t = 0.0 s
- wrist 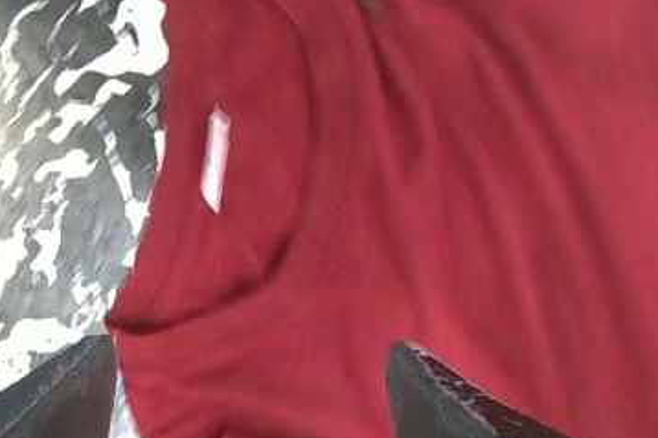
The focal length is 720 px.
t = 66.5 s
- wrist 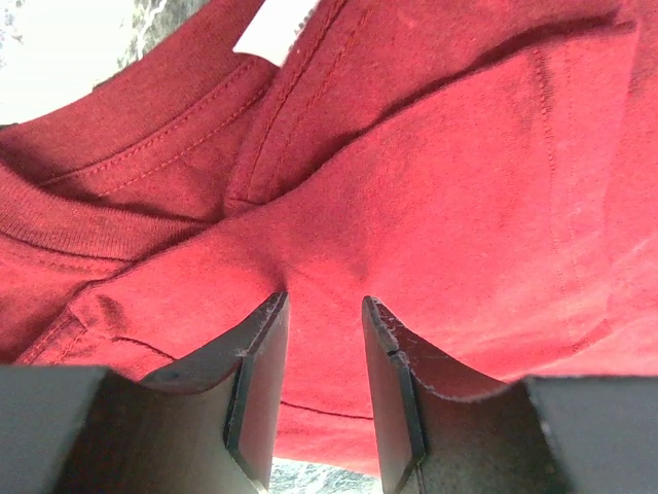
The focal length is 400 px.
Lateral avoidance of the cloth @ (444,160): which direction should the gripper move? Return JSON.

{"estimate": "left"}

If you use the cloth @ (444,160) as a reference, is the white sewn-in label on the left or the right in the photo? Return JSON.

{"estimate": "left"}

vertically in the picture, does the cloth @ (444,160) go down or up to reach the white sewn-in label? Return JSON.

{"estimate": "up"}

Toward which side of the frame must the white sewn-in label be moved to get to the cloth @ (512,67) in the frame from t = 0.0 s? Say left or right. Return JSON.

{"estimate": "right"}

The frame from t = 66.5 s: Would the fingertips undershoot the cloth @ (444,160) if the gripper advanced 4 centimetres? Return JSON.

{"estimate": false}

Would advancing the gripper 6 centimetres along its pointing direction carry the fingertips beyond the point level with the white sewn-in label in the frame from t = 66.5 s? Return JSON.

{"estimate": true}

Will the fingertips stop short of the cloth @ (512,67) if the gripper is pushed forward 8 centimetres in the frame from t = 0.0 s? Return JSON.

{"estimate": true}

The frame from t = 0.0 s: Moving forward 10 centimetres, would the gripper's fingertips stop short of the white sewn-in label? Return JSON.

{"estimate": true}

